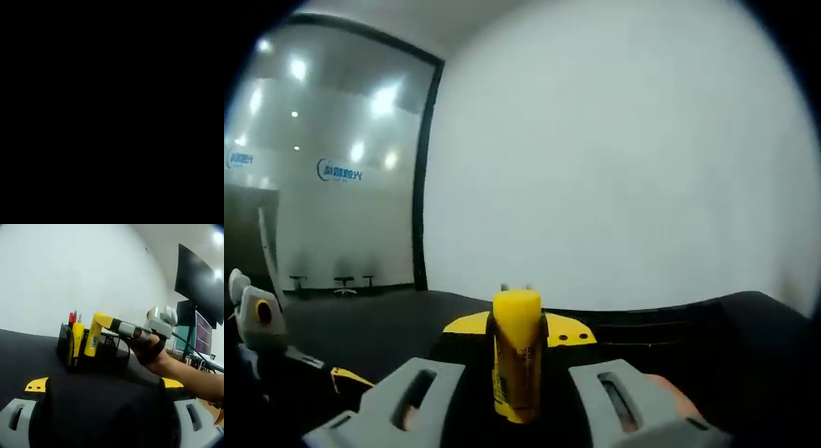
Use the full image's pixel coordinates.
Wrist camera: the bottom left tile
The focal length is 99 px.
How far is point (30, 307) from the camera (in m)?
0.41
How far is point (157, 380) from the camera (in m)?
0.27
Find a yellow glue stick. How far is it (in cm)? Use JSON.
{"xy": [92, 339], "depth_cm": 24.4}
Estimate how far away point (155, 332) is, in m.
0.20
